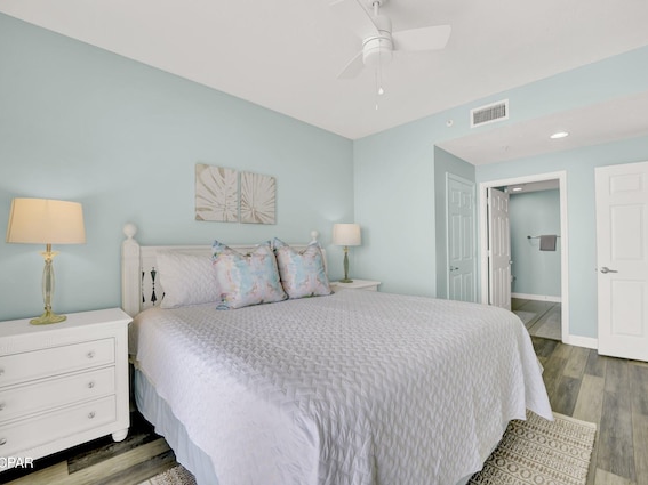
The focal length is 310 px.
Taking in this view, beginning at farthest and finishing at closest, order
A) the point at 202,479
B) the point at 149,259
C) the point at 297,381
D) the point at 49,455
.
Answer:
the point at 149,259, the point at 49,455, the point at 202,479, the point at 297,381

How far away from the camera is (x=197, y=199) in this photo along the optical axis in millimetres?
2681

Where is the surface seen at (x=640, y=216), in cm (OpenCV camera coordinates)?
(314, -26, 318)

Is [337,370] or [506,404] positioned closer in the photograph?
[337,370]

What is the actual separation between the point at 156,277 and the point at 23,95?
1421mm

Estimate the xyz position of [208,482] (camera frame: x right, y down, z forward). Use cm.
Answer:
(-47, 98, 126)

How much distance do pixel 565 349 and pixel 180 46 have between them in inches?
184

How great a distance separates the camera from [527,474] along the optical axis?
160 centimetres

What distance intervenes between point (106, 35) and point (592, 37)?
10.9ft

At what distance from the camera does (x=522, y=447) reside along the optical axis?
5.92 feet

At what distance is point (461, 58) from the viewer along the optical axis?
2.42 metres

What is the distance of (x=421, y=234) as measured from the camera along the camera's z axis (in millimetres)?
3575

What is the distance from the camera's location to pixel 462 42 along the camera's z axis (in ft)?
7.30

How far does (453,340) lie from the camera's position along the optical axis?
4.78ft

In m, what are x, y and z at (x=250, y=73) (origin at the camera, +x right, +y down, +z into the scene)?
(-0.61, -1.41, 2.58)

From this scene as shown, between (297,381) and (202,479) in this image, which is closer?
(297,381)

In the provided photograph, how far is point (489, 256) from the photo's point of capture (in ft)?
14.0

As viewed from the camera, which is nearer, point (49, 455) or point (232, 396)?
point (232, 396)

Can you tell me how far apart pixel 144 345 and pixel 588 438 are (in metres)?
2.71

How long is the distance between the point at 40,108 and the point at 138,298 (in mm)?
1392

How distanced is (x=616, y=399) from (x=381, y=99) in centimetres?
312

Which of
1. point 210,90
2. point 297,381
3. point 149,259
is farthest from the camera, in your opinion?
point 210,90

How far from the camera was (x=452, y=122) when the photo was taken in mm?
3284
